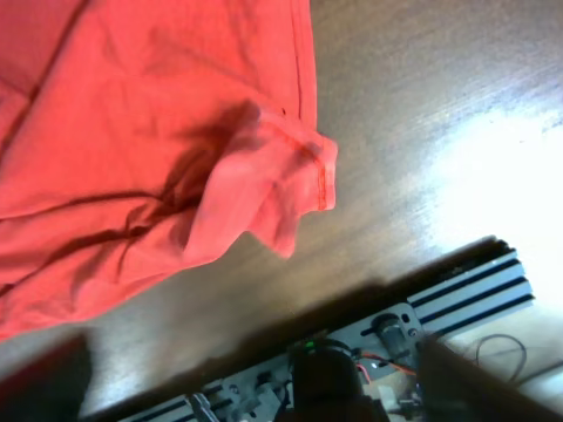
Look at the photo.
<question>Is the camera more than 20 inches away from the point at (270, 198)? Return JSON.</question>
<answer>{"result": false}</answer>
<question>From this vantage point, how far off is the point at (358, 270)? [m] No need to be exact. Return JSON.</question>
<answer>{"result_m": 0.37}</answer>
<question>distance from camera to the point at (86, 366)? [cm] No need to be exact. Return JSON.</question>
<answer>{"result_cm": 8}</answer>
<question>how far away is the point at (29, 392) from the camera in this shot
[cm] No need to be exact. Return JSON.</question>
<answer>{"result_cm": 6}</answer>
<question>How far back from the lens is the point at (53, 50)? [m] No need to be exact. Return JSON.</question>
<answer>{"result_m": 0.30}</answer>
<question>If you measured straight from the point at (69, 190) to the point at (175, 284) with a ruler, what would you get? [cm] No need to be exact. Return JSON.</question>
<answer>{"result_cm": 13}</answer>
